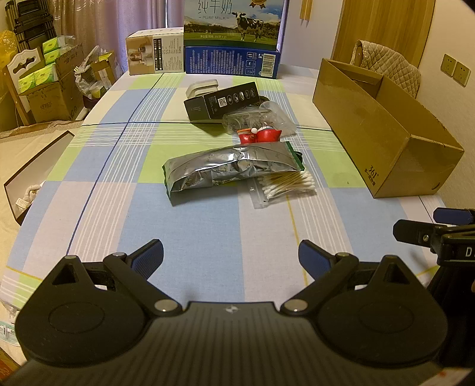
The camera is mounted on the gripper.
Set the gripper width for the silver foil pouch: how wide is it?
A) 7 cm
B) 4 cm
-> B
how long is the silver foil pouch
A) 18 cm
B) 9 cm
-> A
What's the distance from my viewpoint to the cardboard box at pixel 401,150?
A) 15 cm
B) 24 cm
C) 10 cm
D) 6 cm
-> B
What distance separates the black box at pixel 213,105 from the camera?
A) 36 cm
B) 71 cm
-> A
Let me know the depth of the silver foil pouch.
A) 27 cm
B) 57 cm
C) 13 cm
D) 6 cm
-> A
